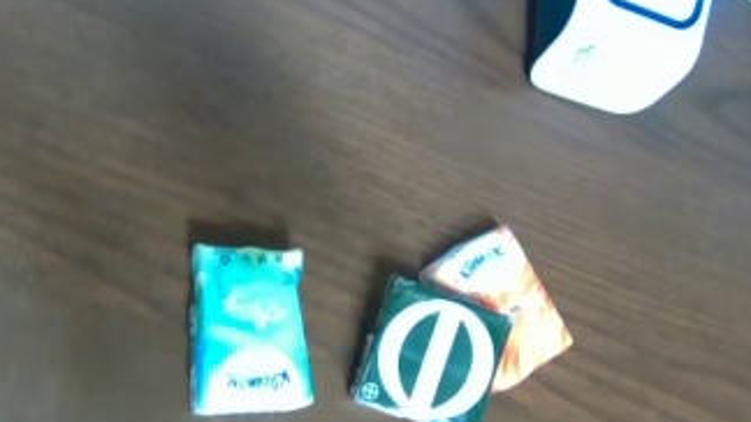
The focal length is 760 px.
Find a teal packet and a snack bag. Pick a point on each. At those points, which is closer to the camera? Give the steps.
Teal packet: at (251, 355), depth: about 33.0 cm
Snack bag: at (483, 267), depth: about 39.0 cm
Comparison: 33.0 < 39.0
Answer: teal packet
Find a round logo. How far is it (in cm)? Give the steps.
Position in the image: (457, 321)
Opposite edges: (420, 302), (452, 416)
Size in pixels = sqrt((452 - 420)^2 + (416 - 302)^2) = 118 px
Real size: about 5.6 cm
Distance from the camera = focal length * real size / size in pixels = 760 * 5.6 / 118 = 36.1 cm
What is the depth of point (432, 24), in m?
0.447
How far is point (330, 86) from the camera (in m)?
0.413
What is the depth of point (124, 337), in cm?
34.5
